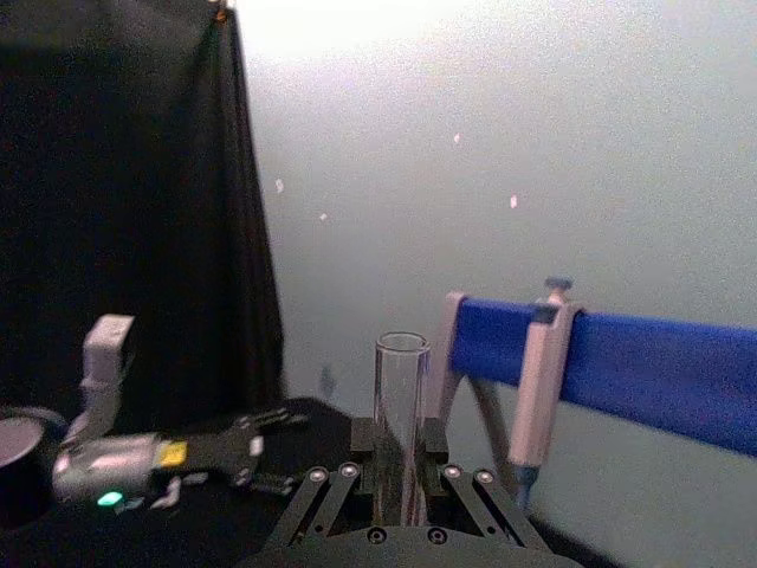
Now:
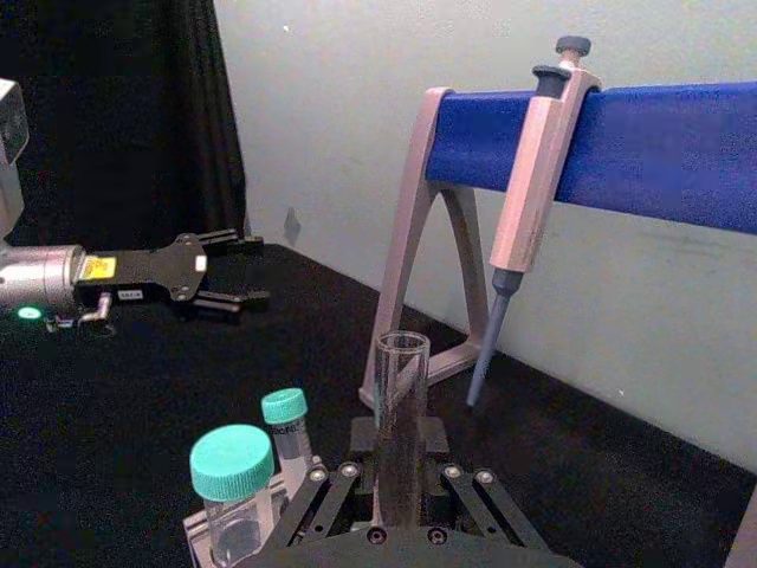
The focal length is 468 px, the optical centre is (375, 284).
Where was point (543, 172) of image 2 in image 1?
[546, 382]
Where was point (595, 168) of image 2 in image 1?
[589, 378]
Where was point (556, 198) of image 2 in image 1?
[562, 399]
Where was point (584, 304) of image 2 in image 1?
[607, 475]
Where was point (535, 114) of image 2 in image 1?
[534, 336]
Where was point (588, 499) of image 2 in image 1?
out of view
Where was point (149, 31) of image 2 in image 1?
[207, 218]
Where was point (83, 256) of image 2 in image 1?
[159, 442]
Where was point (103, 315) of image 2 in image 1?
[173, 501]
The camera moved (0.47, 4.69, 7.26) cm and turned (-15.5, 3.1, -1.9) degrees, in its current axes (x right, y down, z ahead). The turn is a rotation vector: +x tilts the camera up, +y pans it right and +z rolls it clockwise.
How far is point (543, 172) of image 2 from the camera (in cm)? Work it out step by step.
Match in image 1: (546, 382)
Lens distortion: small
With the camera's turn undone = (546, 382) rotated by (15.5, -3.1, 1.9) degrees = (513, 258)
Disparity in y = 258 - 172 = 86 px
Pixels from centre = 258 - 284 = -26 px
Depth = (focal length × move down - pixels from centre × move ahead) / disparity = (468 × 4.69 - (-26) × 7.26) / 86 = (2194.92 - (-188.76)) / 86 = 2383.68 / 86 = 27.7 cm
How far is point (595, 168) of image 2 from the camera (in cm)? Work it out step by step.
Match in image 1: (589, 378)
Lens distortion: small
With the camera's turn undone = (589, 378) rotated by (15.5, -3.1, 1.9) degrees = (554, 256)
Disparity in y = 256 - 168 = 88 px
Pixels from centre = 256 - 284 = -28 px
Depth = (focal length × move down - pixels from centre × move ahead) / disparity = (468 × 4.69 - (-28) × 7.26) / 88 = (2194.92 - (-203.28)) / 88 = 2398.2 / 88 = 27.3 cm
